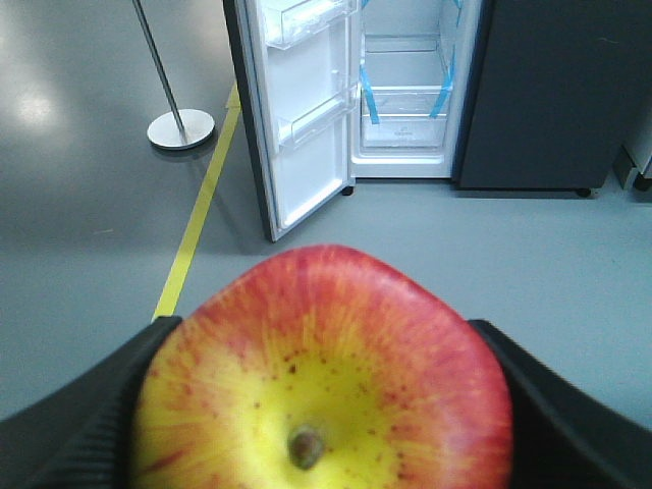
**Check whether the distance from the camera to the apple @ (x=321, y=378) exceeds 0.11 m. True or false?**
False.

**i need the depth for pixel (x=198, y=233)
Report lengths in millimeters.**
~1683 mm.

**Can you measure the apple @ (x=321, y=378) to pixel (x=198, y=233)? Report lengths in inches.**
~65.0 in.

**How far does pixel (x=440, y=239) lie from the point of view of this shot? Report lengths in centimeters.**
~160.7 cm.

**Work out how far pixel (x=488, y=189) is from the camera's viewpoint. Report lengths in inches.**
~69.5 in.

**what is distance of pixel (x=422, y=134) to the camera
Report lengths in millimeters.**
~1734 mm.

